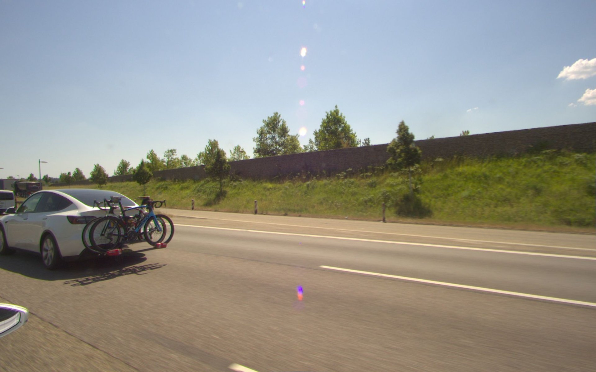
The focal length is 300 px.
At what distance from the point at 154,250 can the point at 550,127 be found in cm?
2460

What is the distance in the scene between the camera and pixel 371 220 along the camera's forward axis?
17.6 metres

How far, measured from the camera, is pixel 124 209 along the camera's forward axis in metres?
5.76

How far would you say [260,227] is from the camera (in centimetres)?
1385

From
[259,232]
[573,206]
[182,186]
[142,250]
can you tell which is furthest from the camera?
[182,186]

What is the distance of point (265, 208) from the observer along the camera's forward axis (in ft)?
87.0

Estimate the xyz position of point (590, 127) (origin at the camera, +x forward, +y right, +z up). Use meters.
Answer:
(18.93, 18.14, 3.85)

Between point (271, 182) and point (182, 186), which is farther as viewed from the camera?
point (182, 186)

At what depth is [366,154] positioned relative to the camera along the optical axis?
91.4 feet

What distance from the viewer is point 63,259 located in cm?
586

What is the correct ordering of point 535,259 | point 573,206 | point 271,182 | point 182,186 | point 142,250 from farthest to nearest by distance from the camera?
point 182,186 → point 271,182 → point 573,206 → point 535,259 → point 142,250

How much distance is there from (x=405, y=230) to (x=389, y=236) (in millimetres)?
2350

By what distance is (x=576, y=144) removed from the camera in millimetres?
19314

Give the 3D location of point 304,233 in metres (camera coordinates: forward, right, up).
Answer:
(11.60, 0.24, -1.54)

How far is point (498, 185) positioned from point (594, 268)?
14789mm

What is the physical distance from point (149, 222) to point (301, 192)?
22.4 meters

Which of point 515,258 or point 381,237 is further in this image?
point 381,237

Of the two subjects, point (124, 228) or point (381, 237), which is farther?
point (381, 237)

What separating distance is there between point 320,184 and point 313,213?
5584 millimetres

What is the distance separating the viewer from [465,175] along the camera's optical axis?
2114 centimetres

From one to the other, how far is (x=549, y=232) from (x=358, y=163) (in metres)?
17.0

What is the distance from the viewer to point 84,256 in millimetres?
5486

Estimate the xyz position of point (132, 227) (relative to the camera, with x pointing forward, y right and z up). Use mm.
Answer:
(5902, -3221, -663)
